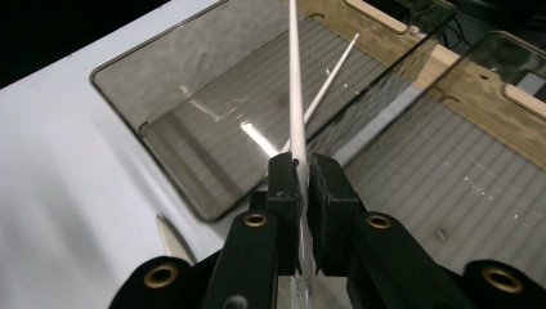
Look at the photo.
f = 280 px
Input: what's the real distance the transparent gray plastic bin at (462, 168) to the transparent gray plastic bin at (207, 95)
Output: 248 mm
